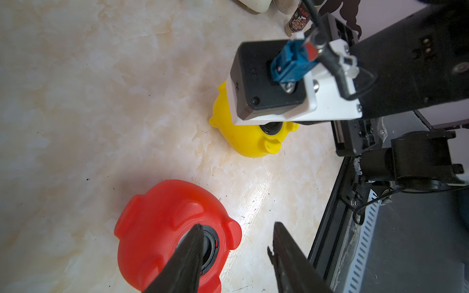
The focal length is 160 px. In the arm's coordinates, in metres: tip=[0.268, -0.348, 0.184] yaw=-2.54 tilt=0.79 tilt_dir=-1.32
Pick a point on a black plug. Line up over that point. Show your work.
Black plug: pixel (212, 243)
Where the gripper would land: (210, 214)
Offset right in the image ≈ 0.004 m
Offset up in the image ≈ -0.027 m
Image right, in the arm's axes = (cos(yaw), sin(yaw)) = (cos(-2.54), sin(-2.54)) = (-0.824, -0.566)
Image up, in the arm's axes = (-sin(yaw), cos(yaw)) = (0.566, -0.824)
Move = offset right × image right + offset up × image up = 0.004 × (-0.824, -0.566) + (-0.027) × (0.566, -0.824) = (-0.019, 0.020) m
Goal = tip + move = (0.268, -0.348) + (-0.019, 0.020) = (0.249, -0.328) m
Length of the move = √((-0.019)² + 0.020²) = 0.028 m
Lined up before moving (within 0.02 m)? 0.028 ≥ 0.02, so no
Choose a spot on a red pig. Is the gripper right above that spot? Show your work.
Red pig: pixel (162, 228)
Where the gripper would land: (210, 214)
Offset right in the image ≈ -0.043 m
Offset up in the image ≈ -0.008 m
Image right, in the arm's axes = (cos(yaw), sin(yaw)) = (cos(-2.54), sin(-2.54)) = (-0.824, -0.566)
Image up, in the arm's axes = (-sin(yaw), cos(yaw)) = (0.566, -0.824)
Move = offset right × image right + offset up × image up = -0.043 × (-0.824, -0.566) + (-0.008) × (0.566, -0.824) = (0.031, 0.031) m
Goal = tip + move = (0.268, -0.348) + (0.031, 0.031) = (0.299, -0.317) m
Length of the move = √(0.031² + 0.031²) = 0.044 m
Lined up (within 0.02 m)? 0.044 ≥ 0.02, so no
